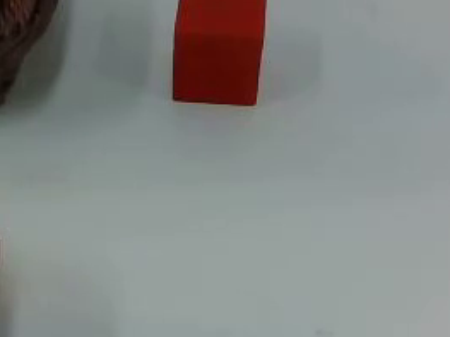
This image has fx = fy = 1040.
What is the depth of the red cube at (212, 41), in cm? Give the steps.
True size ≈ 4.7 cm
Opposite edges: (176, 39), (263, 45)
Size in the image = sqrt((263 - 176)^2 + (45 - 39)^2) = 87 px
Distance = focal length * true size / size in the image = 1040 * 4.7 / 87 = 56.2 cm
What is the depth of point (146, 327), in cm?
49.5
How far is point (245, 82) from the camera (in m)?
0.586
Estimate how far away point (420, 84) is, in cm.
60.6
